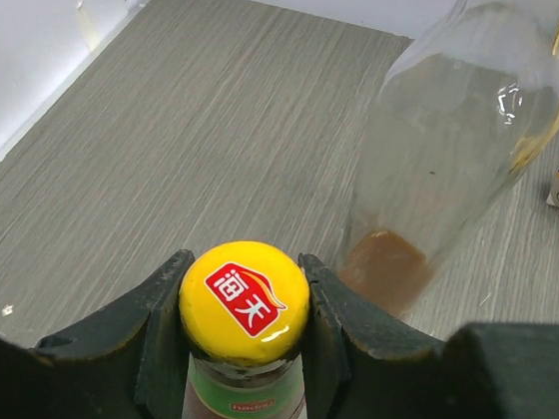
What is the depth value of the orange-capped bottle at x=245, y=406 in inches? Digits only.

5

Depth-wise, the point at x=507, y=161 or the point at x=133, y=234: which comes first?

point at x=507, y=161

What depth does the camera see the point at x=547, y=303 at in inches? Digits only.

12

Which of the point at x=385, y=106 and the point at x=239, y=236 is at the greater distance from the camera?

point at x=239, y=236

